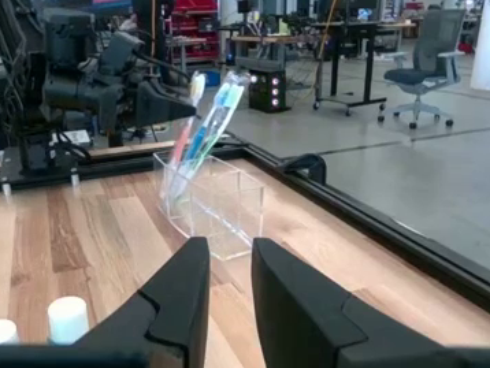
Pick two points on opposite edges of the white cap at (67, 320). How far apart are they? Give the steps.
Actual span: about 2.3 cm
Opposite edges: (48, 320), (88, 320)
Span in pixels = 88 - 48 = 40 px
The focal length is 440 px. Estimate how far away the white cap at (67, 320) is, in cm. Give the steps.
Distance from the camera = focal length * actual span / span in pixels = 440 * 2.3 / 40 = 25.3 cm
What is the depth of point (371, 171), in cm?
325.4
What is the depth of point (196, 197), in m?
0.553
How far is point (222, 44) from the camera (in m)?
5.340
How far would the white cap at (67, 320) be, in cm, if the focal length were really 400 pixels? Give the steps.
Distance from the camera = focal length * actual span / span in pixels = 400 * 2.3 / 40 = 23.0 cm
